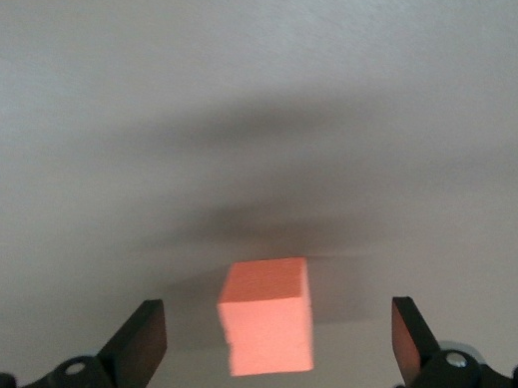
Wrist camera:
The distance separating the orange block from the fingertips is 4.7 inches.
